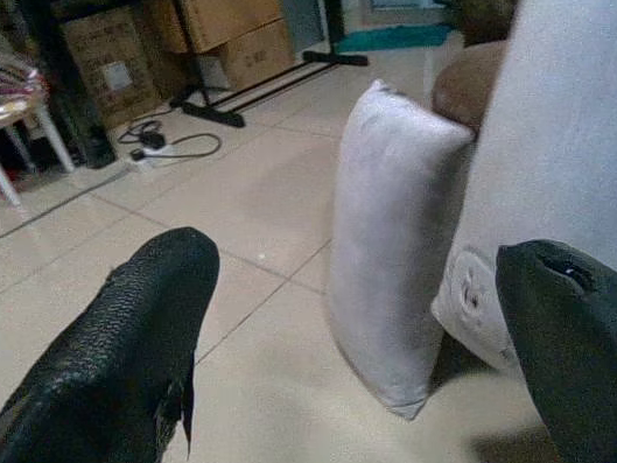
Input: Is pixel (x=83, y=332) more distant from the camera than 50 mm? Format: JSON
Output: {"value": true}
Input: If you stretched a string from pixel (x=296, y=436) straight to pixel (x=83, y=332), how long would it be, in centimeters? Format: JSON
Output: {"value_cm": 67.0}
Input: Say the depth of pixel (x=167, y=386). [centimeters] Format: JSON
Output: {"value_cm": 7.0}
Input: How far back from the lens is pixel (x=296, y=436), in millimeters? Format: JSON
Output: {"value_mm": 675}
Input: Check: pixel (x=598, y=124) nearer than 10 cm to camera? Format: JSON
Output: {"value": false}
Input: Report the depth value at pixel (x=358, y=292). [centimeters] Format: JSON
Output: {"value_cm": 66.2}
